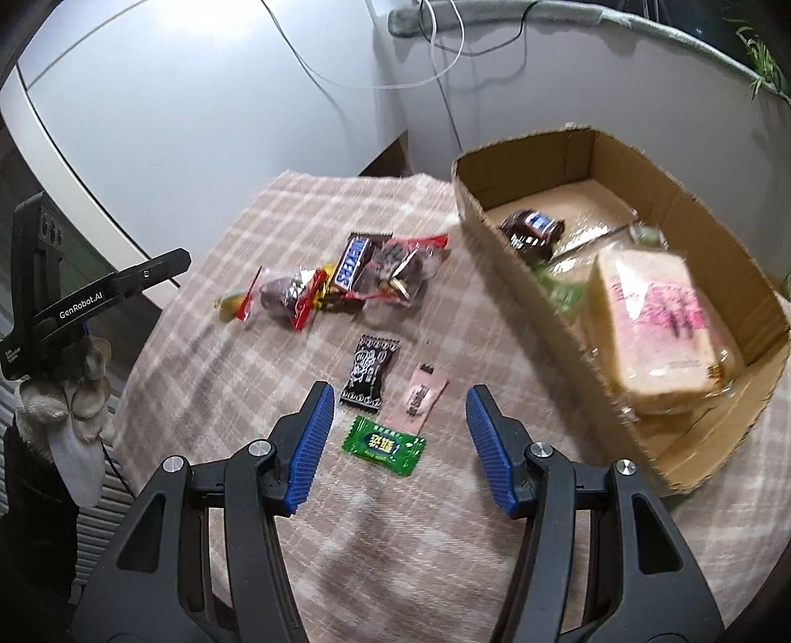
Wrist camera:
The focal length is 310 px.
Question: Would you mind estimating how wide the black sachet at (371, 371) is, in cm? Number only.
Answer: 2.3

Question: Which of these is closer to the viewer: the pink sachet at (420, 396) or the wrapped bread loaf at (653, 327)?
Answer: wrapped bread loaf

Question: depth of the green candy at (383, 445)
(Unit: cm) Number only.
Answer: 17.0

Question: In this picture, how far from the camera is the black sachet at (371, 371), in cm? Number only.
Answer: 19.5

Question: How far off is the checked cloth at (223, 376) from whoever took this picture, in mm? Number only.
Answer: 234

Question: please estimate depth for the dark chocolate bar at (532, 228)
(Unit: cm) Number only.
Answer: 17.1

